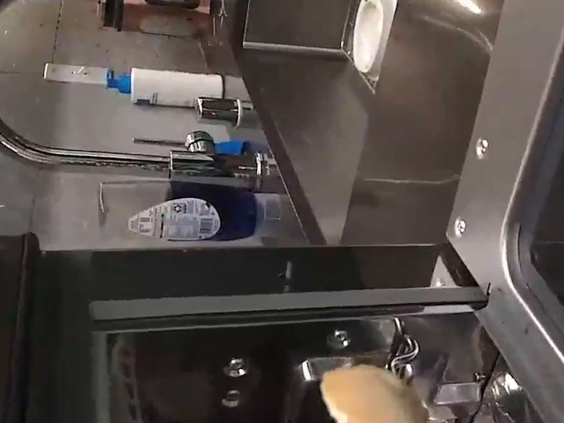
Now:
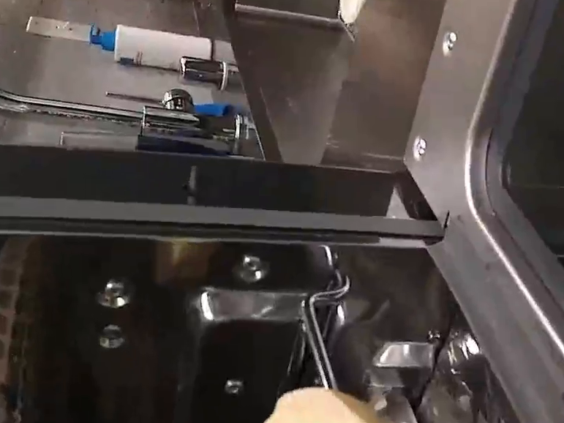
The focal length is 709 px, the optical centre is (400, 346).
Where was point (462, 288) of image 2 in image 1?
[503, 342]
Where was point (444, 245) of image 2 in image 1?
[487, 309]
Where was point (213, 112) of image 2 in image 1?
[232, 150]
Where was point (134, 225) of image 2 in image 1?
[252, 314]
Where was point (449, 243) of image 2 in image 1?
[491, 308]
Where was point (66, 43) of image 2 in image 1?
[83, 88]
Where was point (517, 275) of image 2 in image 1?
[549, 338]
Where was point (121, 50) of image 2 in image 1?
[138, 92]
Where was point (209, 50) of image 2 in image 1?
[221, 88]
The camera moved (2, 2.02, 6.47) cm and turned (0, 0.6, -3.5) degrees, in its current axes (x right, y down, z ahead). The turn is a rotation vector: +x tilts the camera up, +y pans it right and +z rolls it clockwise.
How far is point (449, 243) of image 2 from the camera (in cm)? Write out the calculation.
In image 1: (491, 308)
Lens distortion: small
With the camera's turn undone = (491, 308) rotated by (0, -0.6, 3.5) degrees = (486, 313)
Disparity in y = 313 - 243 = 70 px
Pixels from centre = 313 - 346 = -33 px
Depth = (focal length * move down - pixels from centre * move ahead) / disparity = (709 * 2.02 - (-33) * 6.47) / 70 = (1432.18 - (-213.51)) / 70 = 1645.69 / 70 = 23.5 cm
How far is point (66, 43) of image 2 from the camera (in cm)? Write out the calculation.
In image 1: (83, 88)
Lens distortion: too large to triangulate
Depth: about 110.1 cm
